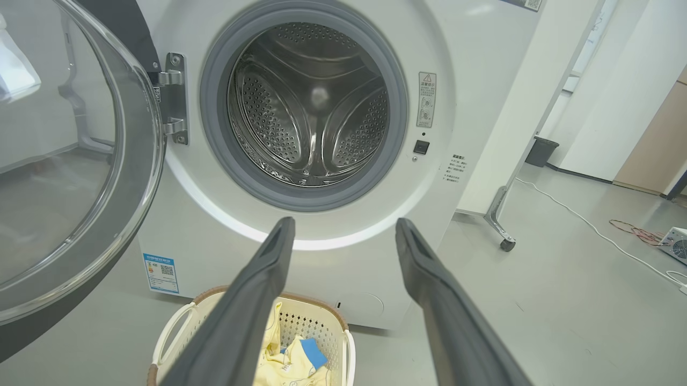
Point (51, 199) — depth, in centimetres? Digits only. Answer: 25.5
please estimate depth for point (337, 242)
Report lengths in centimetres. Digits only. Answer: 52.3
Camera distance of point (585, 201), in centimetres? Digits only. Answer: 208.9
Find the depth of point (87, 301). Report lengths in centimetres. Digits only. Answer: 56.1
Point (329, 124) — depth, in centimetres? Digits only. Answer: 76.5
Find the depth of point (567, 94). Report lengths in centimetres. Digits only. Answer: 296.0
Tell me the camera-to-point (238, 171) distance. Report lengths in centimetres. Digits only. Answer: 47.2
